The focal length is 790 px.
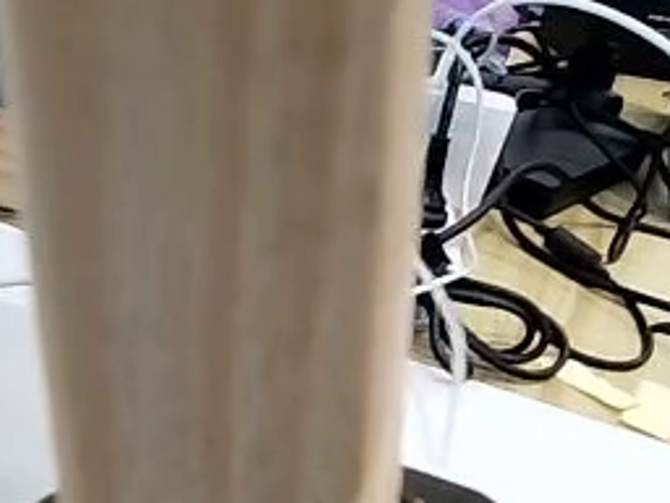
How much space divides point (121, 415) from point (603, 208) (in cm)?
61.8

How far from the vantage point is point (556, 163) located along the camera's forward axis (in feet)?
1.973

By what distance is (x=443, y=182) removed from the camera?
483mm

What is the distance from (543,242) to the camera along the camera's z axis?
550mm

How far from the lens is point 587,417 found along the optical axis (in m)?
0.383

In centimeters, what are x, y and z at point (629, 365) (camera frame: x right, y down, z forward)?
(15.6, 6.1, 43.5)

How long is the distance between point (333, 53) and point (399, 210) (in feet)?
0.037

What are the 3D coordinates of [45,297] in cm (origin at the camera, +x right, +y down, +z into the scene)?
(-2.1, 0.3, 5.7)

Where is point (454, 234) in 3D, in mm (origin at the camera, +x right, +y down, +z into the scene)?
(62, -7, 442)

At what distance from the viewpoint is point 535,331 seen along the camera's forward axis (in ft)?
1.373

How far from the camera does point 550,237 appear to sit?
546mm

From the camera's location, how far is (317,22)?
0.055 m

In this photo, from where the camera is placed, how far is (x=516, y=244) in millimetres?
540

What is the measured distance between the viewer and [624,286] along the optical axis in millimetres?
509
